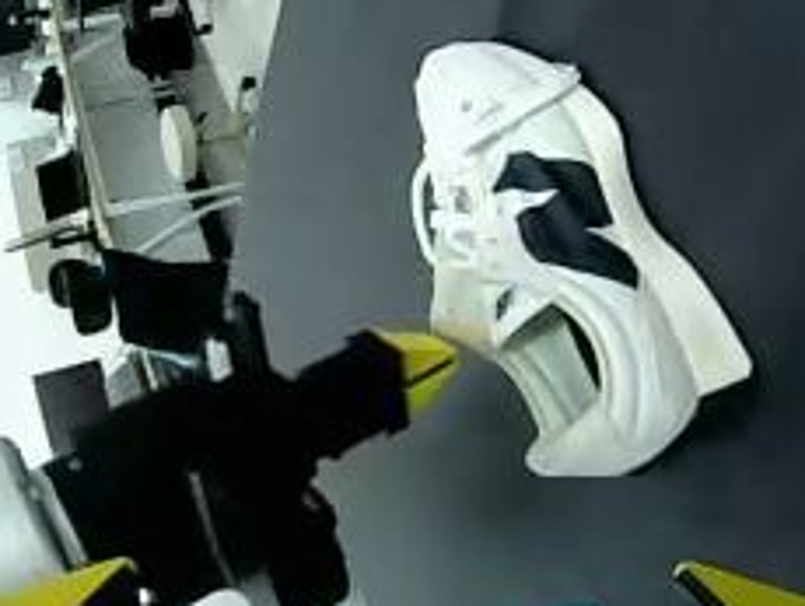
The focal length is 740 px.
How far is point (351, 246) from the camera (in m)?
0.766
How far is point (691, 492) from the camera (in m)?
0.421
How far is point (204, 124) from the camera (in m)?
3.745
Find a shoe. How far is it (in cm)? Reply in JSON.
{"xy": [558, 278], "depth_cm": 36.2}
